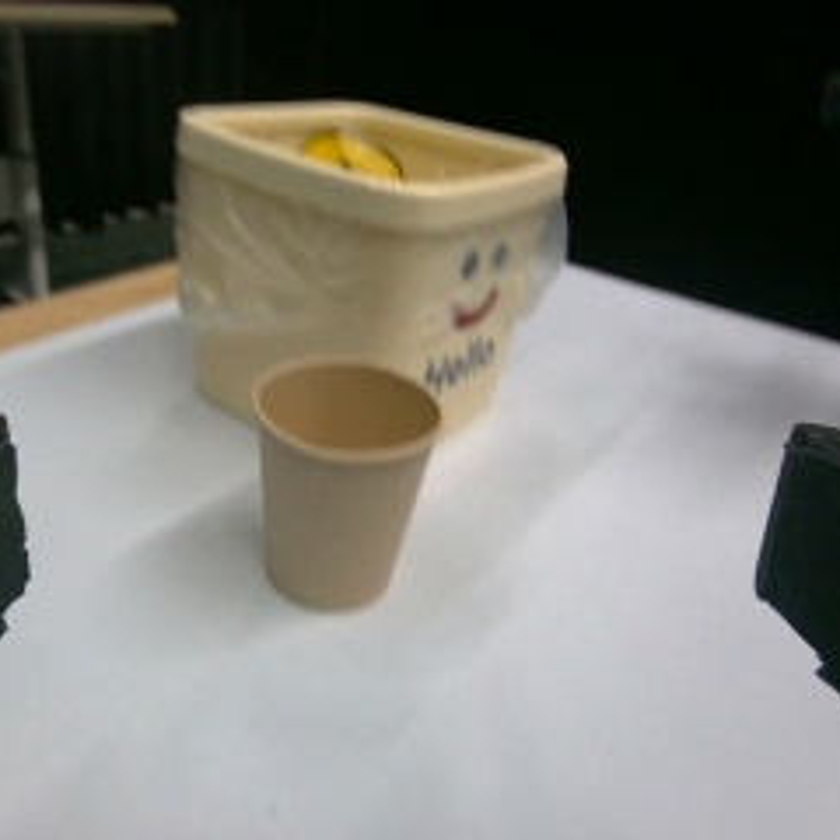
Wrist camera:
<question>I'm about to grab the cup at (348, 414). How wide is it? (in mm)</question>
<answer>about 56 mm</answer>
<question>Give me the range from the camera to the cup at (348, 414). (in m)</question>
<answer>about 0.325 m</answer>
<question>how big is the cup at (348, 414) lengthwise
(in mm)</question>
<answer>about 100 mm</answer>
